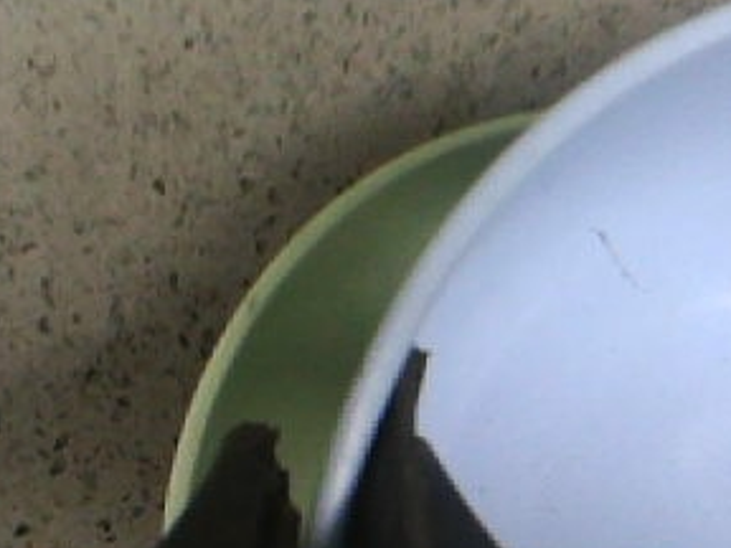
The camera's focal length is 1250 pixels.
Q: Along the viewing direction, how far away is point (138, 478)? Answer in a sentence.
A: Seen from the camera, point (138, 478) lies at a depth of 0.214 m.
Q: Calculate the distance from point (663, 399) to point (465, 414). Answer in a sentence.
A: The distance separating point (663, 399) and point (465, 414) is roughly 0.026 m.
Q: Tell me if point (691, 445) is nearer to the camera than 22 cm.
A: Yes
